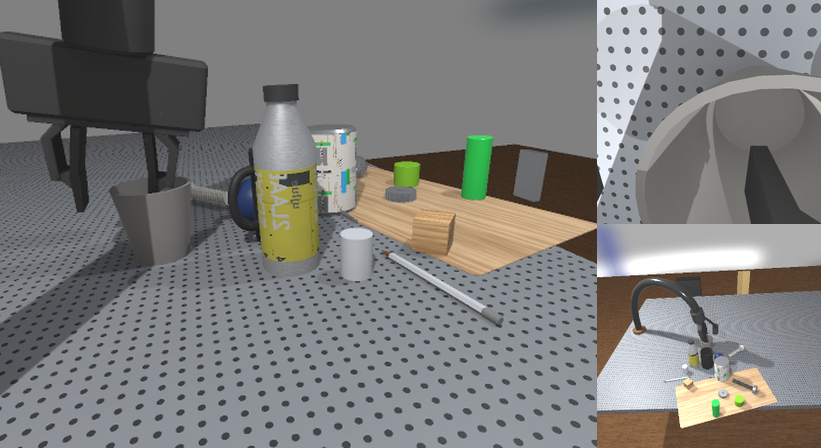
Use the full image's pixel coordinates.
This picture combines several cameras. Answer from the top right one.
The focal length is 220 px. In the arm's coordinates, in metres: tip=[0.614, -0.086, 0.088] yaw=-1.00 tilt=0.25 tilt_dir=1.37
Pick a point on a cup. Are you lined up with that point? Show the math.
Cup: pixel (773, 118)
Spot straight below the gripper: (679, 153)
Offset right in the picture ≈ 0.043 m
Offset up in the picture ≈ 0.001 m
Picture right, in the arm's axes = (cos(yaw), sin(yaw)) = (cos(-1.00), sin(-1.00)) = (0.540, -0.841)
Picture up, in the arm's axes = (-sin(yaw), cos(yaw)) = (0.841, 0.540)
Move = offset right × picture right + offset up × picture up = 0.043 × (0.540, -0.841) + 0.001 × (0.841, 0.540) = (0.024, -0.036) m
New position = tip + move = (0.614, -0.086) + (0.024, -0.036) = (0.638, -0.122) m
Distance to move = √(0.024² + (-0.036)²) = 0.043 m
Lined up (within 0.02 m)? 0.043 ≥ 0.02, so no
